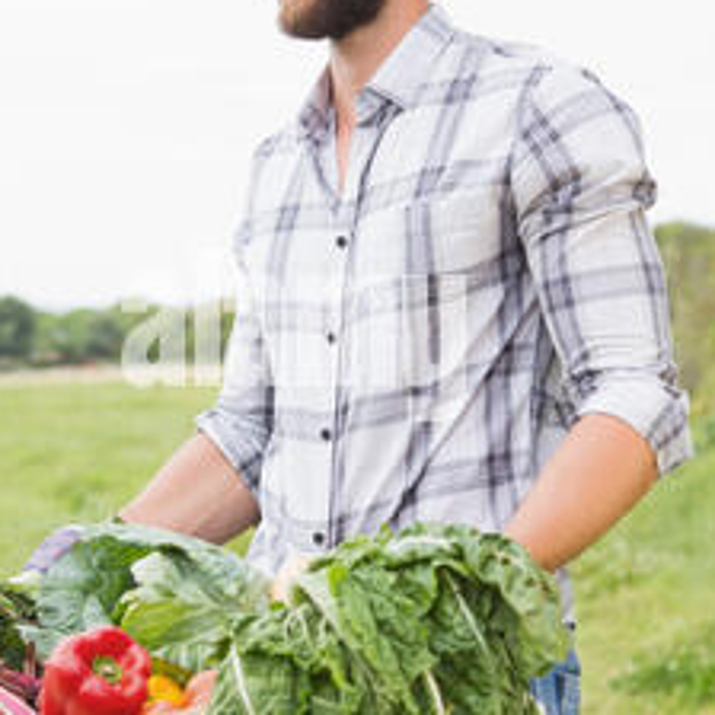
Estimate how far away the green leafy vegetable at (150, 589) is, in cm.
200.6
